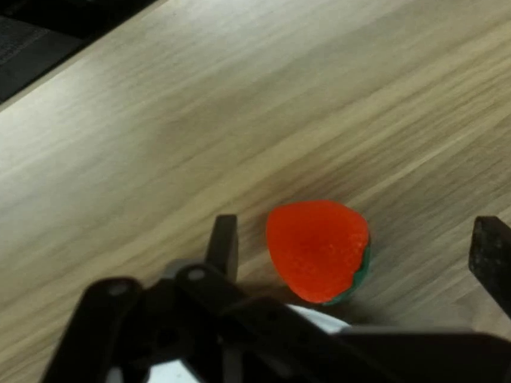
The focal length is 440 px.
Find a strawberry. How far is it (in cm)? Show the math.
Location: (316, 249)
Edge pixels: (314, 200), (325, 304)
Size in the image = sqrt((325 - 314)**2 + (304 - 200)**2) = 105 px
Actual size ~ 4.5 cm
Distance from the camera = focal length * actual size / size in the image = 440 * 4.5 / 105 = 18.9 cm
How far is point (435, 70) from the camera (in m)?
0.210
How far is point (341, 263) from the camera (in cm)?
17.9
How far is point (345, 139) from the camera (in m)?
0.212
